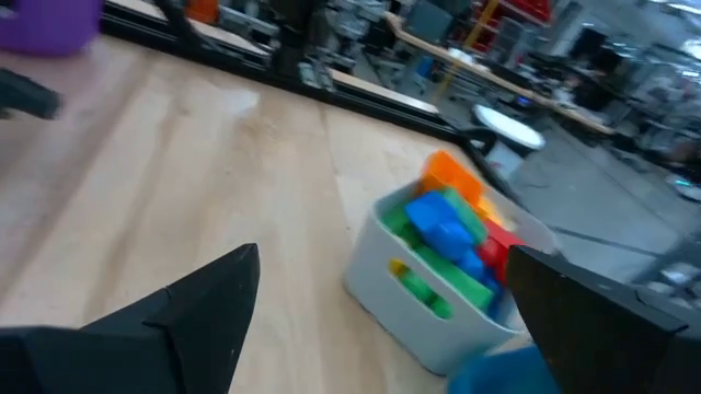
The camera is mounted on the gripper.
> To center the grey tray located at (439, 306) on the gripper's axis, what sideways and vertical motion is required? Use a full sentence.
To center the grey tray located at (439, 306) on the tool axis, the gripper moves 51 mm right and 106 mm down.
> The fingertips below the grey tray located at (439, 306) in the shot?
No.
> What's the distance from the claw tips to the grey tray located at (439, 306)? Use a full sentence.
The grey tray located at (439, 306) sits 165 mm from the gripper's fingertips.
